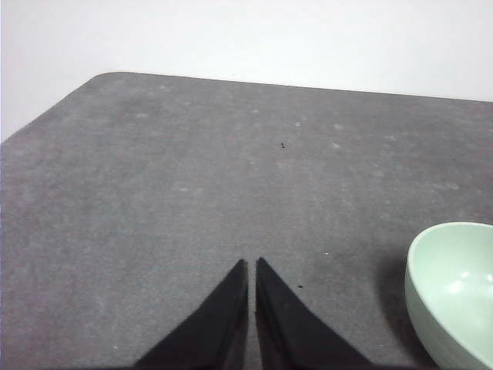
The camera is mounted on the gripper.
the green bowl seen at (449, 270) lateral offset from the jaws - 15 cm right
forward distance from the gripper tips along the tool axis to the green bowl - 13 cm
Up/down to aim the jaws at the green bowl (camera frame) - down
